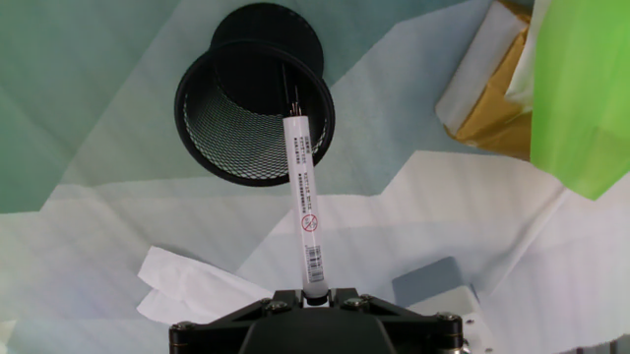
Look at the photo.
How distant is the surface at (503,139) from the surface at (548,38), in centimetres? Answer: 7.5
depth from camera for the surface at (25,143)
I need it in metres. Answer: 0.362
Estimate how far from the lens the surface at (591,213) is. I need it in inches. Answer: 16.7
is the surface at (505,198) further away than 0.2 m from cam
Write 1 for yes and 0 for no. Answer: 1
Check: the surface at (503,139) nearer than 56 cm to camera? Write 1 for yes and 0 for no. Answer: 1
